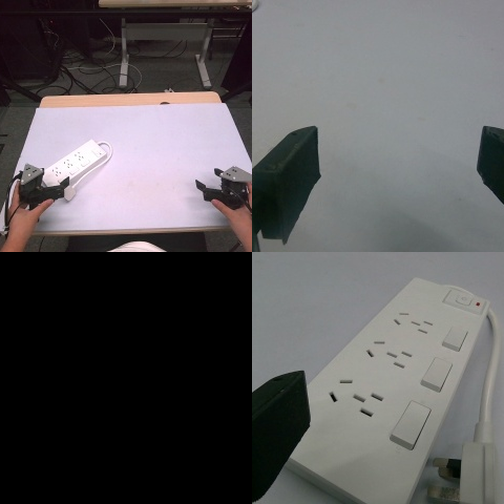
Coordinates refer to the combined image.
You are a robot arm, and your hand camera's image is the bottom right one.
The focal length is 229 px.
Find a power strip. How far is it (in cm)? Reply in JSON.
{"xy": [397, 389], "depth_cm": 14.9}
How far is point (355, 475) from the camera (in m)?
0.114
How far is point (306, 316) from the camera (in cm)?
22.8
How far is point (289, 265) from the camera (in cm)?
29.0
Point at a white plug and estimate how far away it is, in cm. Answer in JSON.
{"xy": [470, 475], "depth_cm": 11.1}
